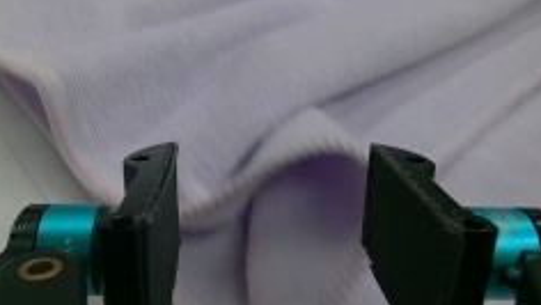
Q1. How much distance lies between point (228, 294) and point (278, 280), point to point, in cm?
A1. 2.3 centimeters

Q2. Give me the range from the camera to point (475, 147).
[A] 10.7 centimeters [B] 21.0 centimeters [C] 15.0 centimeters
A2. B

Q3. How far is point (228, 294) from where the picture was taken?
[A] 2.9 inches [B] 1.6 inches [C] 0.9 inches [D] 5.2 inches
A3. D

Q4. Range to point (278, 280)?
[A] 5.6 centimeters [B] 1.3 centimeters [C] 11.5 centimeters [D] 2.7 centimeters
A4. C

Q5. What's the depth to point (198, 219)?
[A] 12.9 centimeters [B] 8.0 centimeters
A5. A

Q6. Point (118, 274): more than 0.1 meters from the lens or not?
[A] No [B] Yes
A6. A

